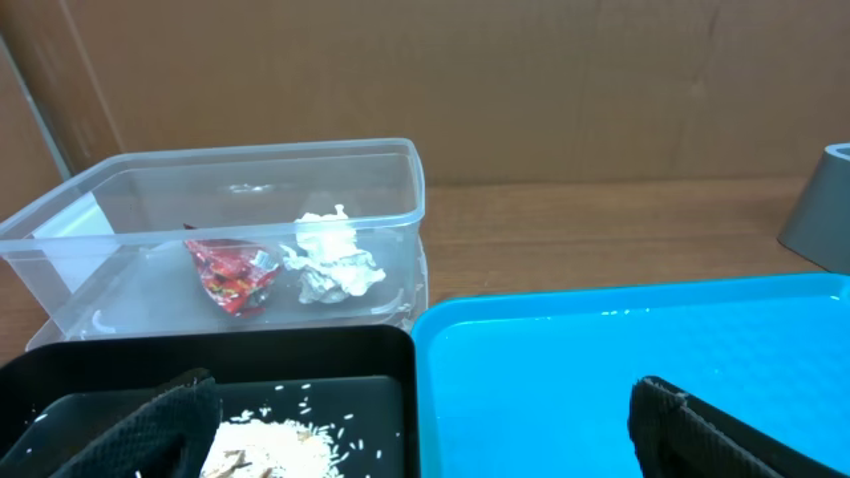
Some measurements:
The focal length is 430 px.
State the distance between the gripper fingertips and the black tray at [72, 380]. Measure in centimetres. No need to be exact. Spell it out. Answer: thirty-three centimetres
